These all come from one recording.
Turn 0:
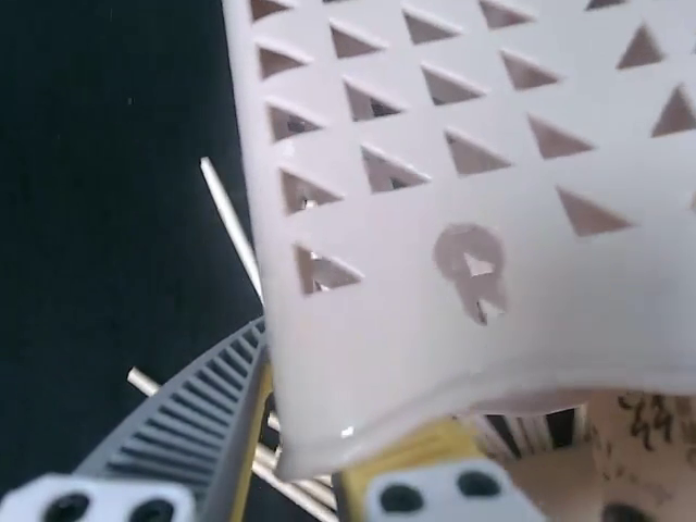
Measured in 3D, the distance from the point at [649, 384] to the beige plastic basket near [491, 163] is 0.063 meters.
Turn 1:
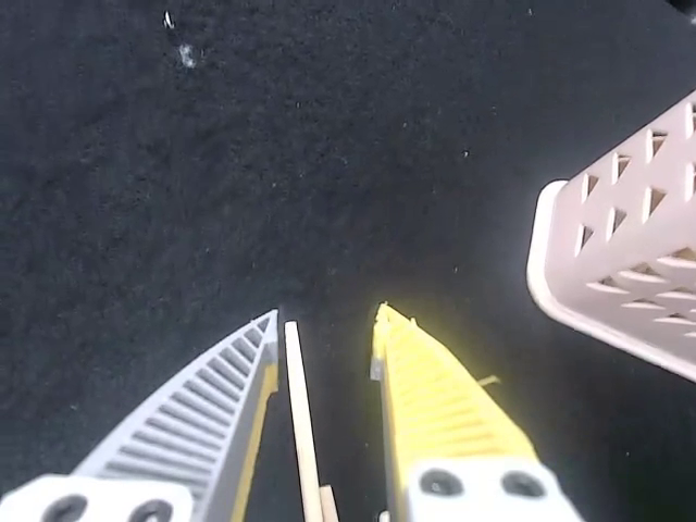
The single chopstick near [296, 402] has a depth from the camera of 0.172 meters.
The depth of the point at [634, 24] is 0.320 meters.
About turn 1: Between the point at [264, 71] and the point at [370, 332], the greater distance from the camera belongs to the point at [264, 71].
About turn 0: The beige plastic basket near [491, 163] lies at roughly 0.131 meters from the camera.
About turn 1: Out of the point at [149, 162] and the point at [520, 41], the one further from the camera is the point at [520, 41].
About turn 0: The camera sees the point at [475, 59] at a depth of 0.141 meters.
